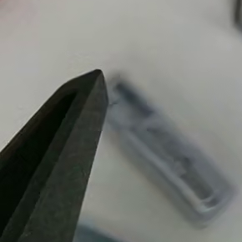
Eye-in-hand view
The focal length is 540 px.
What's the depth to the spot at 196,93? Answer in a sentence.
The range from the camera to the spot at 196,93 is 40.6 centimetres.

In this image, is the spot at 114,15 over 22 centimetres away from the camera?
Yes

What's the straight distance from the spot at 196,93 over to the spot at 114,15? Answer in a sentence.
In the real scene, the spot at 196,93 and the spot at 114,15 are separated by 9.6 centimetres, point to point.

